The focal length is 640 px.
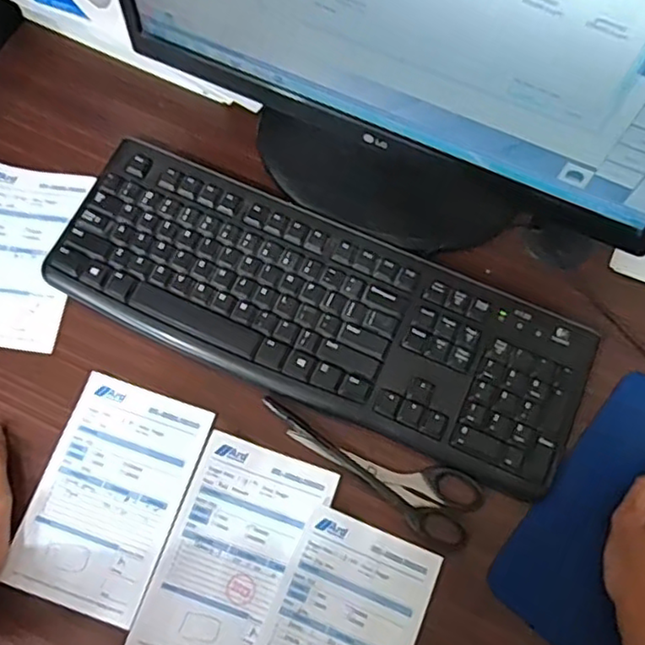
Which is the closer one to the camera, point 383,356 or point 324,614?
point 324,614

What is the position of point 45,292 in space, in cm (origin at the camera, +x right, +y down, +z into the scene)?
(-23.3, -2.5, 53.4)

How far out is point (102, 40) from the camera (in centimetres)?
59.3

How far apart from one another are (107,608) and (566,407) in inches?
14.68

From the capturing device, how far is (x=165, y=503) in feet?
1.573

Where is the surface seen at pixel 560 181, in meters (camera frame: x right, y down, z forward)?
(0.166, -0.099, 0.444)

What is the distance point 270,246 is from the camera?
532mm

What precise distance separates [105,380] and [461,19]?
0.364 m

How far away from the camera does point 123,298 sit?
518mm

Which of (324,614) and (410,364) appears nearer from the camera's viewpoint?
(324,614)

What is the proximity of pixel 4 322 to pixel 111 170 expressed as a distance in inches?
6.18

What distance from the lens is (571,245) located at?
0.560 meters

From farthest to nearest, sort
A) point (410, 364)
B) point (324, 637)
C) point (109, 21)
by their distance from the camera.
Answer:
1. point (109, 21)
2. point (410, 364)
3. point (324, 637)

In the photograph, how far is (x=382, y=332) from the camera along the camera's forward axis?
0.510m

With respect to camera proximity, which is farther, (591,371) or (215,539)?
(591,371)

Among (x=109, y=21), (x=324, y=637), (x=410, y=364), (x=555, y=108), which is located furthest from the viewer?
(x=109, y=21)

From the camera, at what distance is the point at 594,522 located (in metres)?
0.472

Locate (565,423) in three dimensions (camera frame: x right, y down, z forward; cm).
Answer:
(18.8, 7.8, 49.2)

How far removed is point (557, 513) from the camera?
0.476 meters

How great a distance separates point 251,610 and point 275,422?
13.6 centimetres

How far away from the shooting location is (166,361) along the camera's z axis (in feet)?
1.689

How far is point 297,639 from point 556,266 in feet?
1.195

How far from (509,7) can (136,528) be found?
1.398 ft
